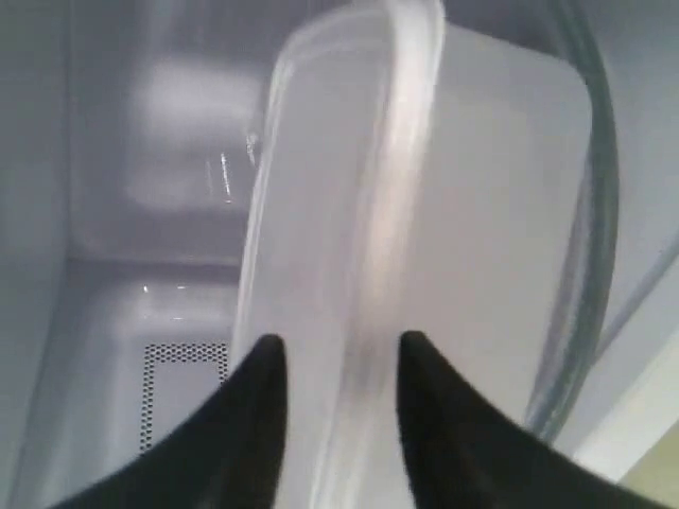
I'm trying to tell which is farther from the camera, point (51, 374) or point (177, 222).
Point (177, 222) is further.
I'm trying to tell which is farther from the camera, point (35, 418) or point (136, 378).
Point (136, 378) is further.
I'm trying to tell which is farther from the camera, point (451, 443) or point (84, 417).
Point (84, 417) is further.
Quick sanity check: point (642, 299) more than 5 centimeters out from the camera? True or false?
true
